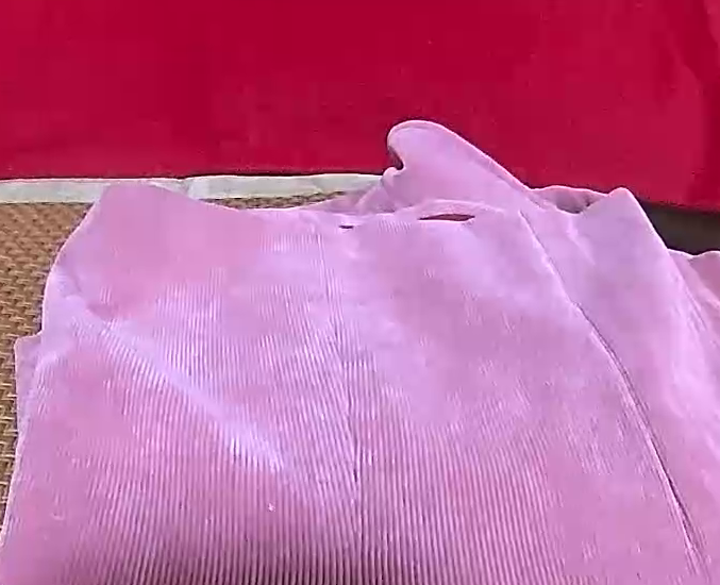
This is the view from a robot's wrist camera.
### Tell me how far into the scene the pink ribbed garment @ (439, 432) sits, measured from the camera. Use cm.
17.9 centimeters

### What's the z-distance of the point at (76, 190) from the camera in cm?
39.7 centimeters

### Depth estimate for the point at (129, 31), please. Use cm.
42.5 centimeters

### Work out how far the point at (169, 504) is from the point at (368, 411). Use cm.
6.3 centimeters

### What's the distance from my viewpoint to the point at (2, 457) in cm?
21.2 centimeters

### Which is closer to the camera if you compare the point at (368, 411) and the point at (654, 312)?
The point at (368, 411)

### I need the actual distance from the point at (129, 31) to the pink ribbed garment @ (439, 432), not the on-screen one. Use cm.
37.7 centimeters

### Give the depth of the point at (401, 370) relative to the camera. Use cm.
20.5 centimeters

